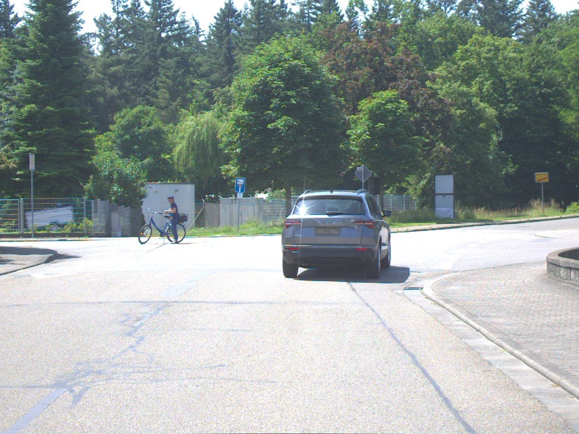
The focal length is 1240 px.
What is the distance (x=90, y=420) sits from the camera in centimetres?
840

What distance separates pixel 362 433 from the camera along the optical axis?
804 centimetres

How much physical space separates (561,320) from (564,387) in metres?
4.72

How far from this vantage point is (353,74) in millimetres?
71444

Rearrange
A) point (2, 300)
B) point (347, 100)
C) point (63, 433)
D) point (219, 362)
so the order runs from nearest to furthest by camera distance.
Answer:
point (63, 433) < point (219, 362) < point (2, 300) < point (347, 100)

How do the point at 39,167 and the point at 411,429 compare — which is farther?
the point at 39,167

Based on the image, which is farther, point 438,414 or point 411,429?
point 438,414

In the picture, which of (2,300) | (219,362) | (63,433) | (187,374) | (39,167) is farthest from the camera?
(39,167)

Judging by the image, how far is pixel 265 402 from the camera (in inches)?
358

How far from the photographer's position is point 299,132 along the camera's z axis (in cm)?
5959

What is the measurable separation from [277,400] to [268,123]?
51.4 metres

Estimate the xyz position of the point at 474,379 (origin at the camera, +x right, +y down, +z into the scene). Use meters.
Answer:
(1.56, 1.36, 10.45)

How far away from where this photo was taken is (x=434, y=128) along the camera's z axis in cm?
6897

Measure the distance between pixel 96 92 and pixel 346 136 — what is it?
12455mm

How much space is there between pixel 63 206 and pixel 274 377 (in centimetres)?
4514

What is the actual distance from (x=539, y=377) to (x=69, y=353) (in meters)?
4.50

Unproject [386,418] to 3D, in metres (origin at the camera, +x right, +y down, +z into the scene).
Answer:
(0.67, 1.38, 8.54)

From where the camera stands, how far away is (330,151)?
60765 millimetres

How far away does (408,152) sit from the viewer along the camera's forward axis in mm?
65043

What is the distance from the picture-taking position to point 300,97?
60102mm

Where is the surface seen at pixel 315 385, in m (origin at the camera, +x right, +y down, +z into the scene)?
(0.21, 1.36, 10.07)

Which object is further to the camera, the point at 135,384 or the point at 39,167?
the point at 39,167

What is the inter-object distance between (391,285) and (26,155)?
161 ft
